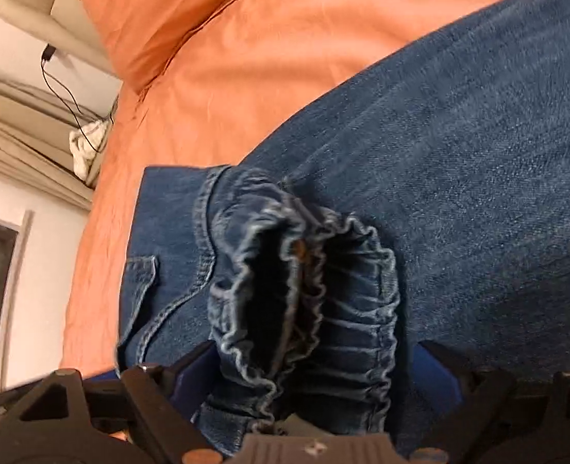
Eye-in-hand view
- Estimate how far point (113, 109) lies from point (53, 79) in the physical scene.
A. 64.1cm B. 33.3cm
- B. 33.3cm
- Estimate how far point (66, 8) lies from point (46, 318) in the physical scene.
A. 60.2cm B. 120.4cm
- B. 120.4cm
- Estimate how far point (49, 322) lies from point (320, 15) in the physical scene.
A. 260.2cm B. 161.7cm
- B. 161.7cm
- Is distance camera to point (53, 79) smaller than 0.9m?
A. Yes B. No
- B. No
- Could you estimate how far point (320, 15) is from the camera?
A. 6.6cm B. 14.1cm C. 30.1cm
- C. 30.1cm
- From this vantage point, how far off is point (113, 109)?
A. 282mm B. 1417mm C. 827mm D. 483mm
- B. 1417mm
